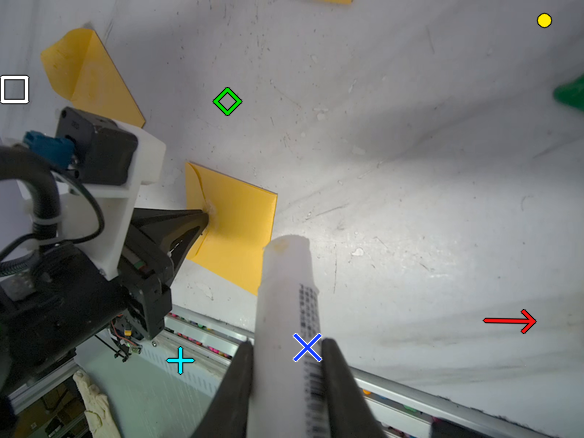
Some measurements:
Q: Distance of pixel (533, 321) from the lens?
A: 0.159 metres
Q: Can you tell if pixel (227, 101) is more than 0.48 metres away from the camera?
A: Nope
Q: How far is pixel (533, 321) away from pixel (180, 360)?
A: 0.414 metres
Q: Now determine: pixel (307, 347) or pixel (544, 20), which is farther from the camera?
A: Pixel (544, 20)
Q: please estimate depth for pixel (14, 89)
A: 0.389 metres
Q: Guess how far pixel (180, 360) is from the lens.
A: 0.376 metres
